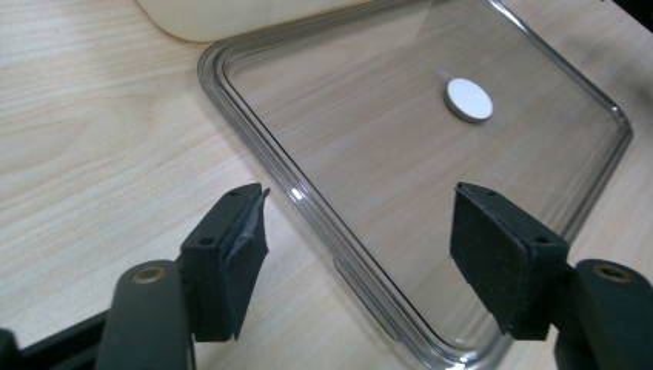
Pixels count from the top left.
From the viewpoint of this photo, point <475, 164> is 208 millimeters away.
Measured from the camera, point <492, 232> is 81 millimeters away.
Between point <629, 127> and point <11, 136>, the one that lies farther from the camera is point <629, 127>.
